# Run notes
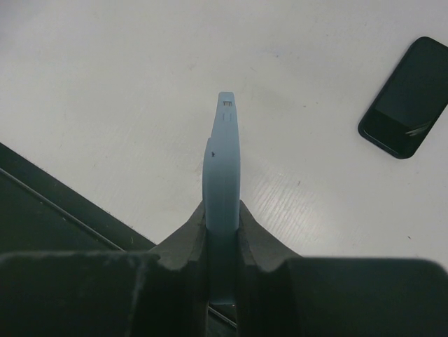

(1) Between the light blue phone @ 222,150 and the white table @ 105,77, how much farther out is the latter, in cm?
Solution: 27.6
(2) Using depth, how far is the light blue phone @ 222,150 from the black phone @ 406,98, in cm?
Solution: 34.4
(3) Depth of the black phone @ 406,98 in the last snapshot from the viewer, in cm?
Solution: 34.4
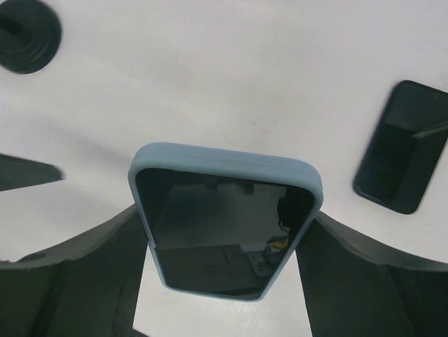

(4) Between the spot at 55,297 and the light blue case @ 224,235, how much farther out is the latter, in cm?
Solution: 6.2
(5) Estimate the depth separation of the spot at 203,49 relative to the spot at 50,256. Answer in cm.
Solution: 29.4
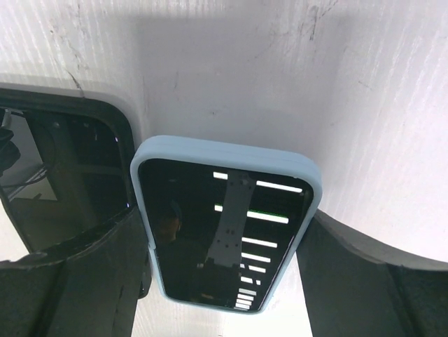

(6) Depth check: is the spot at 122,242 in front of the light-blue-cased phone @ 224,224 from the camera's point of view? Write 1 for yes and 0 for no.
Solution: 1
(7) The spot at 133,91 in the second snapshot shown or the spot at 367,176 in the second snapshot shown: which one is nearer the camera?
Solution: spot at 367,176 in the second snapshot shown
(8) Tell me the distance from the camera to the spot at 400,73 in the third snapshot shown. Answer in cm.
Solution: 11.0
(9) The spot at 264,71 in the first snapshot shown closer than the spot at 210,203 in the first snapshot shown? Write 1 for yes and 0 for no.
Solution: 0
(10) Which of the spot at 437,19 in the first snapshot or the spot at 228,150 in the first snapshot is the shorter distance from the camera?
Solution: spot at 228,150 in the first snapshot
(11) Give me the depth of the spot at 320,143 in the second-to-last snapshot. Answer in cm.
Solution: 34.0
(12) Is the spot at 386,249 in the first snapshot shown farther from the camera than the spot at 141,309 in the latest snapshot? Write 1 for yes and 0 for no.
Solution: 1
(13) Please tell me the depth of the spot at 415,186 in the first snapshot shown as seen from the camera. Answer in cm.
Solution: 34.7
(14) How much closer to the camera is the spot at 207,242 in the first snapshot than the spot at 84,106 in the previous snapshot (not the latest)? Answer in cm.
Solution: 27.1
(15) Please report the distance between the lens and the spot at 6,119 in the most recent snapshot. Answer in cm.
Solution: 12.2
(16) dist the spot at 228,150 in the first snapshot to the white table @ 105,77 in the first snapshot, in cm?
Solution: 34.6
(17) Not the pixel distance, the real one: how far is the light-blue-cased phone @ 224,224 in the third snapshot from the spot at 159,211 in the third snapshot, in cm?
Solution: 3.0
